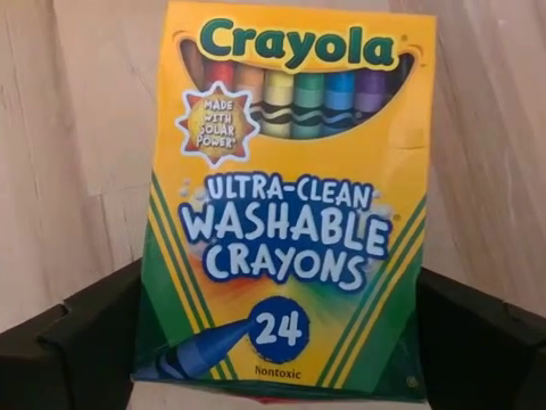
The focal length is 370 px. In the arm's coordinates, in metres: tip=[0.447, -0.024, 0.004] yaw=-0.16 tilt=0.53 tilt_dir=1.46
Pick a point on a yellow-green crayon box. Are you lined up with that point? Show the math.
Yellow-green crayon box: at (290, 205)
Going straight down, the gripper lands at: (276, 269)
Offset right in the image ≈ 0.003 m
Offset up in the image ≈ 0.015 m
Image right, in the arm's axes = (cos(yaw), sin(yaw)) = (cos(-0.16), sin(-0.16)) = (0.987, -0.159)
Image up, in the arm's axes = (-sin(yaw), cos(yaw)) = (0.159, 0.987)
Move = offset right * image right + offset up * image up = 0.003 * (0.987, -0.159) + 0.015 * (0.159, 0.987) = (0.005, 0.014) m
Target = tip + move = (0.447, -0.024) + (0.005, 0.014) = (0.452, -0.010) m
Length of the move = sqrt(0.005^2 + 0.014^2) = 0.015 m
Lined up (within 0.02 m)? 0.015 < 0.02, so yes
